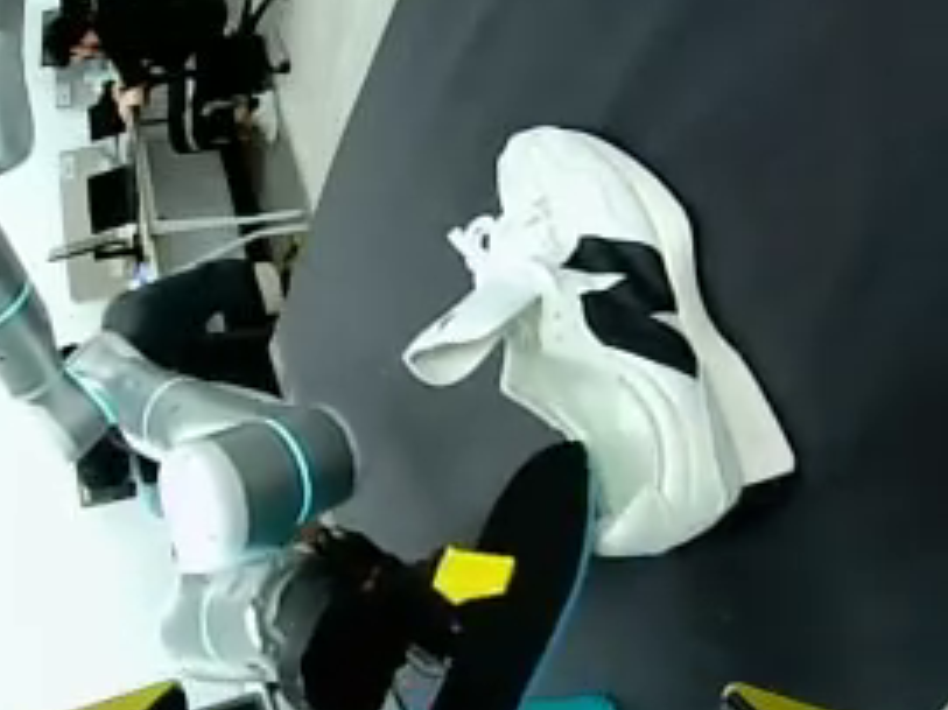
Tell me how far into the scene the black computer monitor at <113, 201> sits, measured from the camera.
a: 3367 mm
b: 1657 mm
a: 3367 mm
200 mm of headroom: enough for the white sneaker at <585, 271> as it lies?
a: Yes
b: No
a: Yes
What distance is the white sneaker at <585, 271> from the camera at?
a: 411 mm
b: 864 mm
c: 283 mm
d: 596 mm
a: 411 mm
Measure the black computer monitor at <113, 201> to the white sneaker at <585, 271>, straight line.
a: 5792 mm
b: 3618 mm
b: 3618 mm
